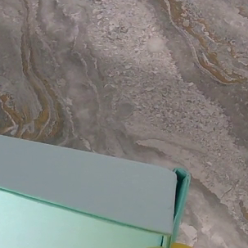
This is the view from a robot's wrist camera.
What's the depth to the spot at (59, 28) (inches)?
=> 9.7
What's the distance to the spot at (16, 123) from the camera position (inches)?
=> 9.1
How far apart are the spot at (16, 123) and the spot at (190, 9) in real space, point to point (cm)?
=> 15.2
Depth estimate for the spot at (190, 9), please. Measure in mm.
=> 243
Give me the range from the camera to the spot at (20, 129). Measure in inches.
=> 9.1
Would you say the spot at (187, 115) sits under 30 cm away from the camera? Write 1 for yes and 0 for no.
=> 1
